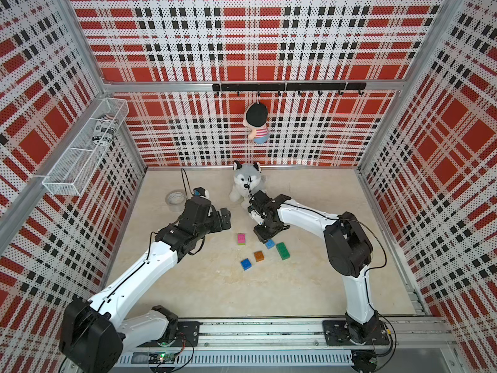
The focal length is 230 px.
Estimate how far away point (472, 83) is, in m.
0.677
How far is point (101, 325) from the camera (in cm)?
38.8
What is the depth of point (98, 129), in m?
0.784
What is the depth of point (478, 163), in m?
0.658
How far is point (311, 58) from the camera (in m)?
0.853
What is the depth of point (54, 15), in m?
0.705
